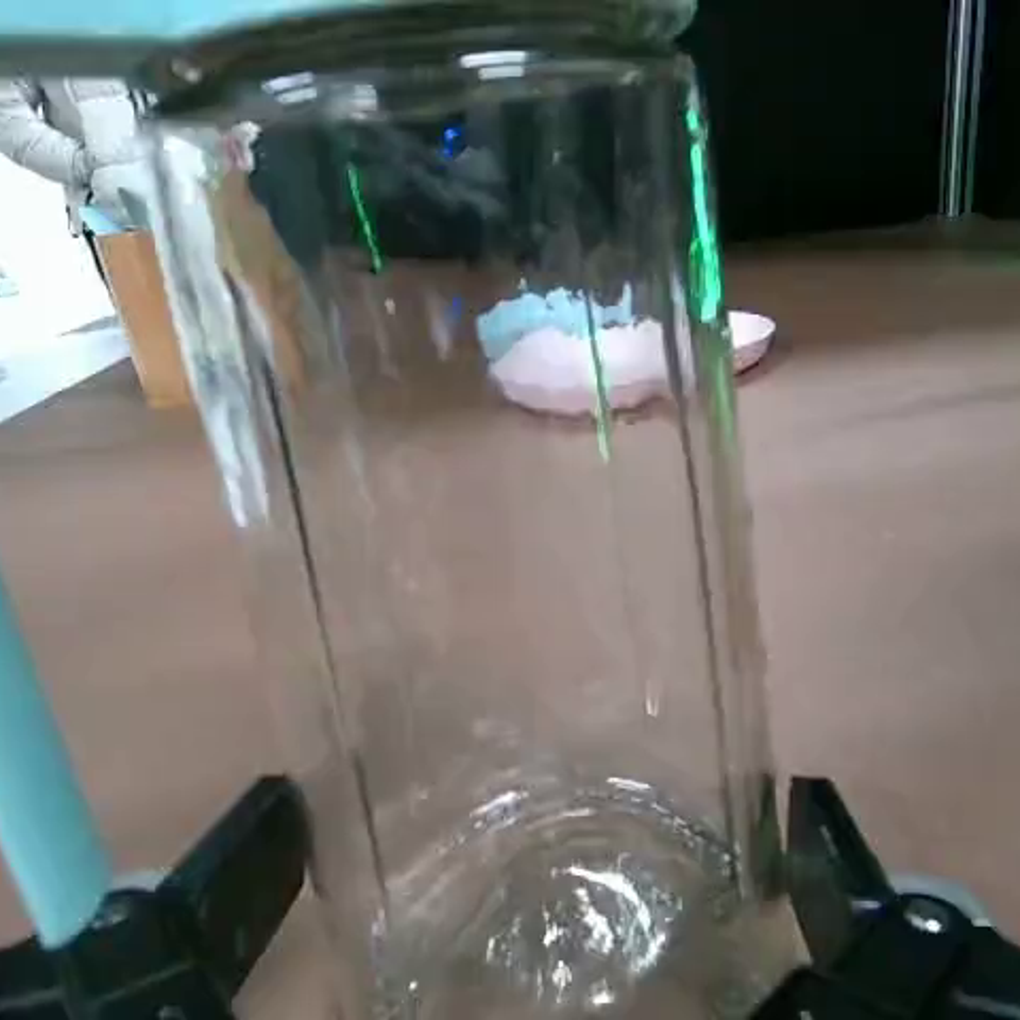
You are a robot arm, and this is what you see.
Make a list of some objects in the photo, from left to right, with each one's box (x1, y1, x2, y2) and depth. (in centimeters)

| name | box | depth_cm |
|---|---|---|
| brown cardboard box | [98, 230, 191, 408] | 58.9 |
| light blue cloth | [476, 285, 635, 363] | 12.1 |

